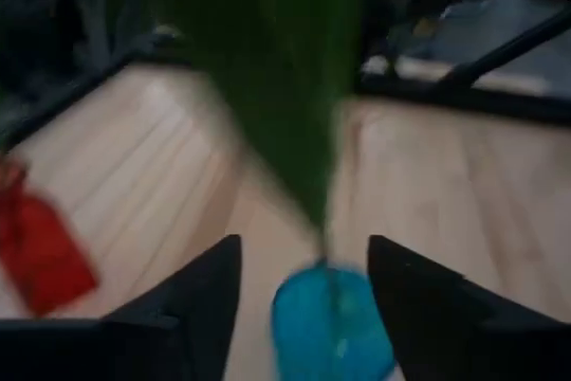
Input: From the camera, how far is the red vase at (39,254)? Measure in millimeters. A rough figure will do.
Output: Approx. 227 millimeters
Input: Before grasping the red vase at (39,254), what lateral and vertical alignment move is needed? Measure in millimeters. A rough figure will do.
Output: Left: 171 millimeters and down: 61 millimeters
